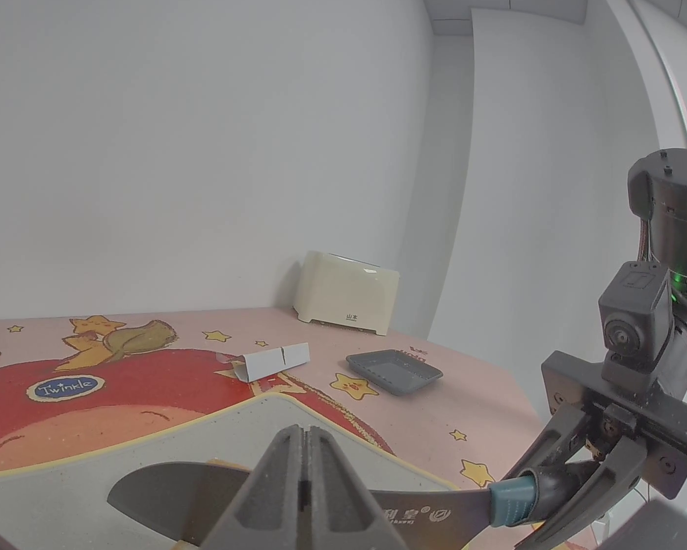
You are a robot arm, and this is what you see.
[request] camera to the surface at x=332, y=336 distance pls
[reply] 47.8 centimeters
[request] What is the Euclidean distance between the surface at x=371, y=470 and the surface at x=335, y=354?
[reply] 23.3 centimeters
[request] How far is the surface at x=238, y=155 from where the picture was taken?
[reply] 39.1 centimeters
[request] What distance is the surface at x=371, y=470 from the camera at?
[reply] 14.8 centimeters
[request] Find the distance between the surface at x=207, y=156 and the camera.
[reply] 34.1 centimeters
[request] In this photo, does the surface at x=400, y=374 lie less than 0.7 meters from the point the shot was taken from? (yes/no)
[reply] Yes
